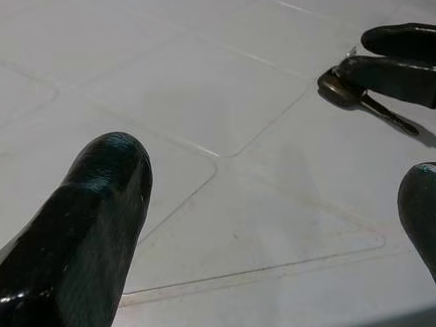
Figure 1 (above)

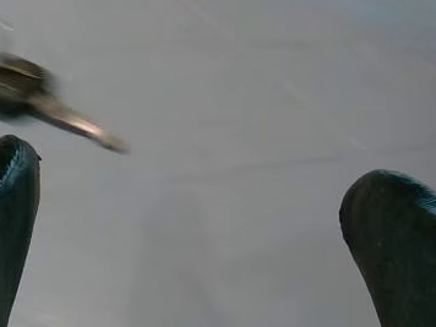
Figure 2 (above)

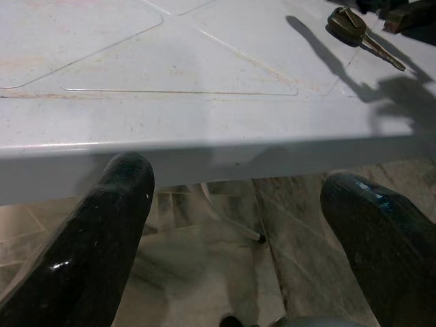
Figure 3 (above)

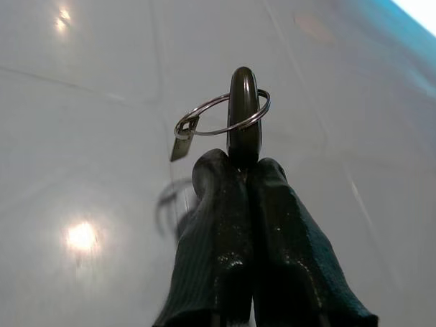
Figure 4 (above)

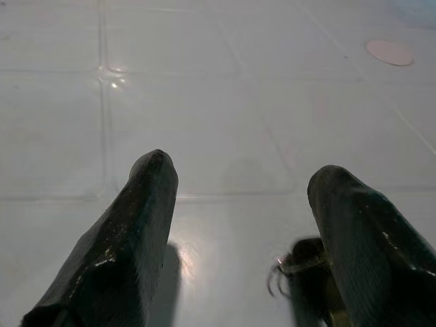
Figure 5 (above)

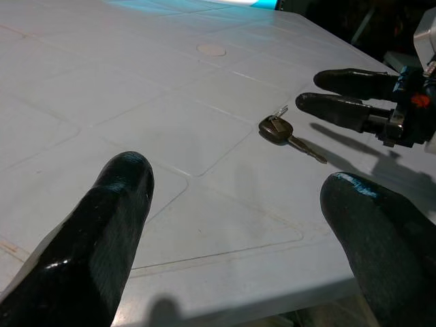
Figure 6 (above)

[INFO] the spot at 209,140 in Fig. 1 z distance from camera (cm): 23.9
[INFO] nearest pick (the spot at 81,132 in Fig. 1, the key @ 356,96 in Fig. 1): spot at 81,132 in Fig. 1
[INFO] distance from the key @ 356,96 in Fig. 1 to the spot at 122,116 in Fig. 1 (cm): 15.6
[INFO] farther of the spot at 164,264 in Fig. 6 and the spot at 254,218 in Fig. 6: spot at 254,218 in Fig. 6
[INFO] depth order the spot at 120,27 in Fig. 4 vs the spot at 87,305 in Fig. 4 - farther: spot at 120,27 in Fig. 4
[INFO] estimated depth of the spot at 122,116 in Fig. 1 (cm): 24.6
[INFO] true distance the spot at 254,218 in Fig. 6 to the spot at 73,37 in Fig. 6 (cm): 37.6
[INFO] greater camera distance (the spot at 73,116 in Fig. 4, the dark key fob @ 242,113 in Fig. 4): spot at 73,116 in Fig. 4
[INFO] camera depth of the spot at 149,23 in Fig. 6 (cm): 49.5
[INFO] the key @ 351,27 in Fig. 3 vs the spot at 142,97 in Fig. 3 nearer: spot at 142,97 in Fig. 3
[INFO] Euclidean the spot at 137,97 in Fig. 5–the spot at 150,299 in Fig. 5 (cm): 14.8
